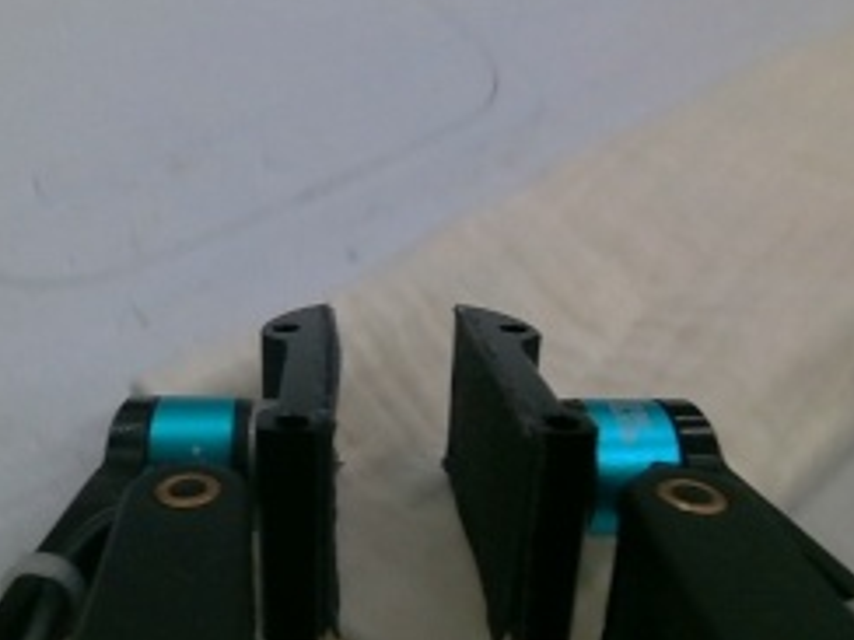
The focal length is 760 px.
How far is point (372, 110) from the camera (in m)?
0.18
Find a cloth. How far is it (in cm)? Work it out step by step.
Position in the image: (754, 260)
Opposite edges: (528, 193), (818, 472)
Size in pixels = √((818 − 528)² + (472 − 193)²) = 402 px
True size ≈ 8.0 cm
Depth = focal length × true size ÷ size in pixels = 760 × 8.0 ÷ 402 = 15.1 cm
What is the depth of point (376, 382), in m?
0.13
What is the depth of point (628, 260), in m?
0.16
